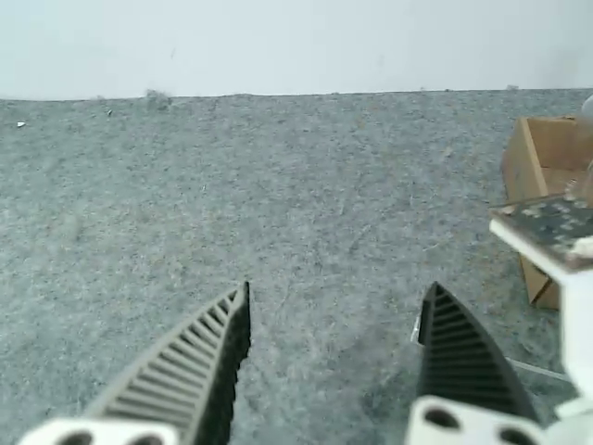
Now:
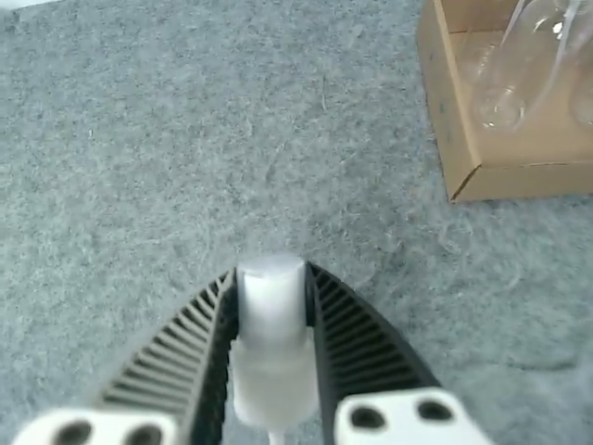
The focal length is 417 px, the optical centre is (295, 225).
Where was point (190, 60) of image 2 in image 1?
[298, 151]
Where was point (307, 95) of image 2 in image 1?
[396, 193]
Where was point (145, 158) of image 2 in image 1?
[244, 215]
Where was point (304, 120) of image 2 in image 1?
[391, 211]
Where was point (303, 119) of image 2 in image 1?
[390, 210]
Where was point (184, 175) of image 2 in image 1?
[276, 235]
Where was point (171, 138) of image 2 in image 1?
[270, 204]
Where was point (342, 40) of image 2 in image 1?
[433, 157]
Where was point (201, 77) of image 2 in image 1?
[305, 164]
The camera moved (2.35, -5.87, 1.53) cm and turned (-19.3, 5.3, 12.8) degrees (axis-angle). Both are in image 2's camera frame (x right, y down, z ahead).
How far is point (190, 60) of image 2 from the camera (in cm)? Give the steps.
Same point in image 1: (298, 151)
Lens distortion: small
With the camera's turn undone = (298, 151) rotated by (19.3, -5.3, -12.8) degrees = (221, -3)
Parallax in y = -3 - 60 = -63 px
Pixels from centre = -3 - 225 = -228 px
Depth = (focal length × move down - pixels from centre × move ahead) / parallax = (417 × (-5.87) - (-228) × 1.53) / (-63) = (-2447.79 - (-348.84)) / (-63) = -2098.95 / (-63) = 33.3 cm
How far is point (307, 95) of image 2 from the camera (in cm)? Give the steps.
Same point in image 1: (396, 193)
Lens distortion: small
With the camera's turn undone = (396, 193) rotated by (19.3, -5.3, -12.8) degrees = (337, 25)
Parallax in y = 25 - 95 = -70 px
Pixels from centre = 25 - 225 = -200 px
Depth = (focal length × move down - pixels from centre × move ahead) / parallax = (417 × (-5.87) - (-200) × 1.53) / (-70) = (-2447.79 - (-306)) / (-70) = -2141.79 / (-70) = 30.6 cm
